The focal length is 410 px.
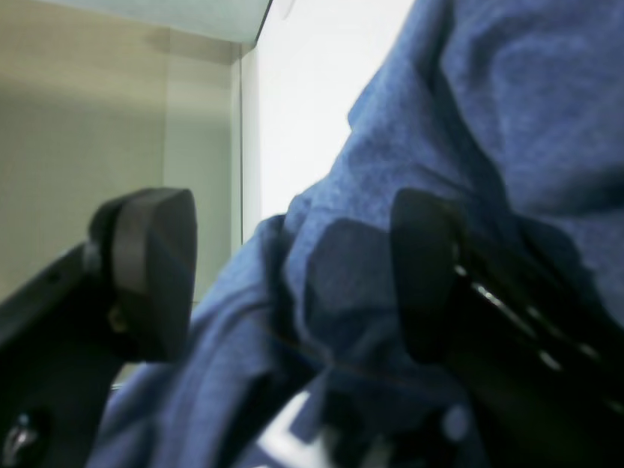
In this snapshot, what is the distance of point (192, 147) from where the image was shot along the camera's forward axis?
571 mm

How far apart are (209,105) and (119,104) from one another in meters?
0.117

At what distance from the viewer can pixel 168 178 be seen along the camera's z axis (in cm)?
55.5

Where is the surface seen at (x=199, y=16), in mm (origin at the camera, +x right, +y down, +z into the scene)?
(-124, -241, 456)

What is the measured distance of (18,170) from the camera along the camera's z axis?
499 millimetres

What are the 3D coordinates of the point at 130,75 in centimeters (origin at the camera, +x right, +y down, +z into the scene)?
(-24.5, -21.4, 55.7)

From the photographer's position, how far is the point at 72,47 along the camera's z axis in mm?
534

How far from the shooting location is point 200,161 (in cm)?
57.2

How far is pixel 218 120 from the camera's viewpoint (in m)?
0.587

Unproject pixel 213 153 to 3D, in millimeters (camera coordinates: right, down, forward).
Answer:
(-139, -112, 578)

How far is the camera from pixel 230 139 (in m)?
0.588

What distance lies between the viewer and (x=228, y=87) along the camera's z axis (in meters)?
0.596

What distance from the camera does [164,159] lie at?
0.558m
